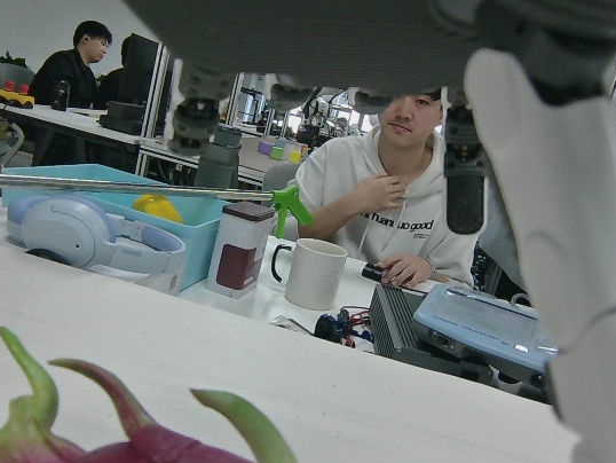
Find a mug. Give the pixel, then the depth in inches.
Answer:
(315, 273), 31.4 inches
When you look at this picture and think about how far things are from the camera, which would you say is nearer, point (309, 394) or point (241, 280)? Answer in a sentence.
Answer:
It's point (309, 394).
